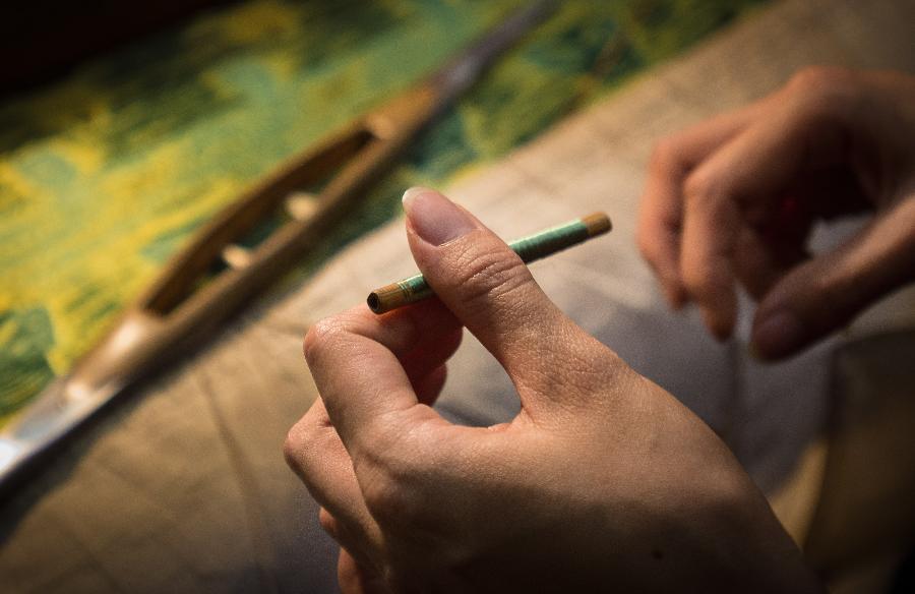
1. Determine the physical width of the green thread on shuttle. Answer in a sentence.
I'd put it at 0.5 centimetres.
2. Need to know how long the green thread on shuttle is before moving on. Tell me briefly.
4.5 centimetres end to end.
